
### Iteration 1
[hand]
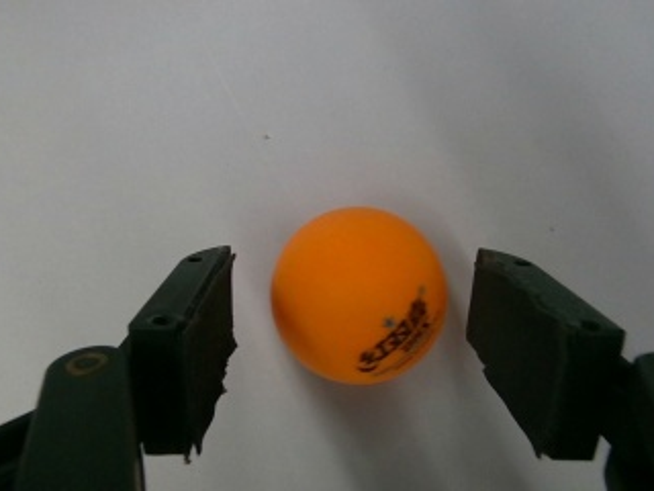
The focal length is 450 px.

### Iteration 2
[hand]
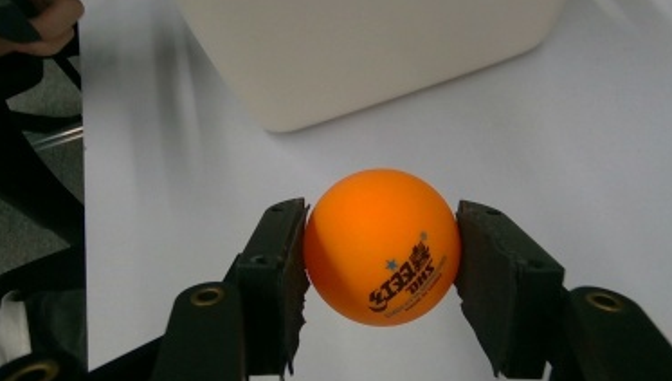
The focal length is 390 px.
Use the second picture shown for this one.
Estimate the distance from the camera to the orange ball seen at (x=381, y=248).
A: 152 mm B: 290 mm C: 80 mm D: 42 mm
C
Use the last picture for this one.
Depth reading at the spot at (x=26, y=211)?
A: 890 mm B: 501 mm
B

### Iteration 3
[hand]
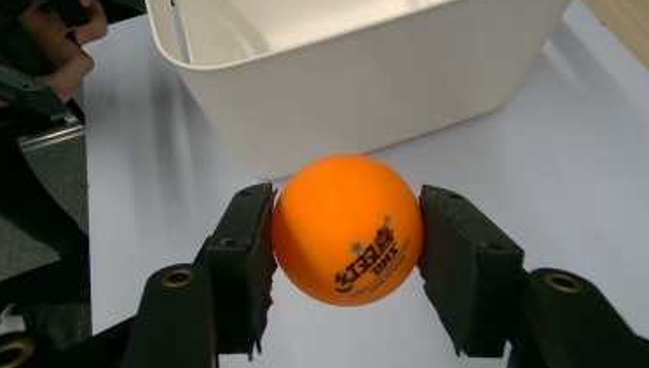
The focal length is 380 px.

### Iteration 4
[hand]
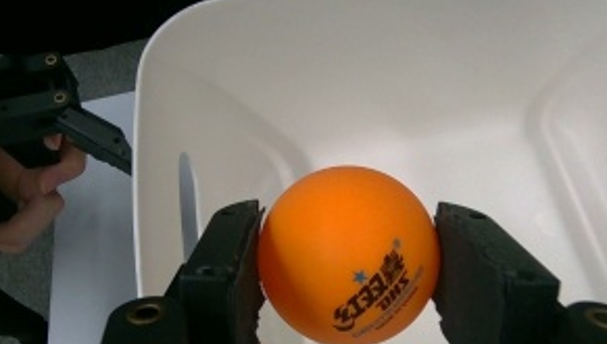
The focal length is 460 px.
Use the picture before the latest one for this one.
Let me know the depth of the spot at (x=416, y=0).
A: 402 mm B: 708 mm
A
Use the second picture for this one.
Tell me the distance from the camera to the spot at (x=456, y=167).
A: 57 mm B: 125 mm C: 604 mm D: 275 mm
D
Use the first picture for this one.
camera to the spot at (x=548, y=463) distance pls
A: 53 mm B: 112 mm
B
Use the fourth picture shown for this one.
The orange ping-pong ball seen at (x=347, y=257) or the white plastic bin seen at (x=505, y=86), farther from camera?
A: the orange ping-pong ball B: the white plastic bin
B
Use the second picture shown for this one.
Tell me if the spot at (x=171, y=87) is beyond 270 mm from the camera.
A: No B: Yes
B
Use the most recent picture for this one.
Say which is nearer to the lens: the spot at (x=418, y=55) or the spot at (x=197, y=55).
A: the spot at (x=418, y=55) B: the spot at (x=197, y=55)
B
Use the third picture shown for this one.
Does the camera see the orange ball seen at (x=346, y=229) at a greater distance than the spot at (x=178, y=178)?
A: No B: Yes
A
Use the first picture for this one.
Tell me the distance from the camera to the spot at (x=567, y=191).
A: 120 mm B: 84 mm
A
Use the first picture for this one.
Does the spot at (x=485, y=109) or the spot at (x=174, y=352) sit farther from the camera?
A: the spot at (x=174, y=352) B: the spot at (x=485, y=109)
B
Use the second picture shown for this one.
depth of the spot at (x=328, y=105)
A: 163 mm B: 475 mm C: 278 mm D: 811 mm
C
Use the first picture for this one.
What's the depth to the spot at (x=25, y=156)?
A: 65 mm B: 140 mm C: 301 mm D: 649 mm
B
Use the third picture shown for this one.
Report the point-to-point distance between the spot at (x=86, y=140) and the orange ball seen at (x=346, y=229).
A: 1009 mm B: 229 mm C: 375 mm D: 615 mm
C
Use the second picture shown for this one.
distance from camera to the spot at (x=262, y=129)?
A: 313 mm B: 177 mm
A
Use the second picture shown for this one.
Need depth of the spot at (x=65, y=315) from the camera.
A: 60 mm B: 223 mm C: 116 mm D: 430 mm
D
